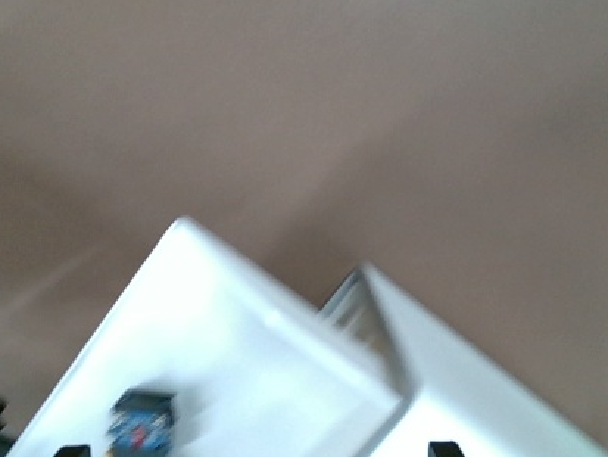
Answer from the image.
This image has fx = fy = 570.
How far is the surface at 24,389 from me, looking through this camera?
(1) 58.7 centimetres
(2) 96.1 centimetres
(1)

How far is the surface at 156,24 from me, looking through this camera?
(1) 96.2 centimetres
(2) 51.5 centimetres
(2)

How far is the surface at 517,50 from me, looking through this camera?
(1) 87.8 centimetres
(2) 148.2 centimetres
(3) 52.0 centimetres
(3)

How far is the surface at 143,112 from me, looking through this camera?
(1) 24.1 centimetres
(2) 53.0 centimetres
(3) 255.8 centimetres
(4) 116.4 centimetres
(2)

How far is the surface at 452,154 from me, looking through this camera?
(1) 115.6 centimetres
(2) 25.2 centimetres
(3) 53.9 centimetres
(3)

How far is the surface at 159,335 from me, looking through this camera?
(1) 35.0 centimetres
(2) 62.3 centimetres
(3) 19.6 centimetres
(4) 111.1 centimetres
(1)

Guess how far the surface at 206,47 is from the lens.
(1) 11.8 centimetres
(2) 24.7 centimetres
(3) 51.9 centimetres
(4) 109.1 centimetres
(3)

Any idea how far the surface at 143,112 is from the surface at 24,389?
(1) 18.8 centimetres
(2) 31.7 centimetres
(2)

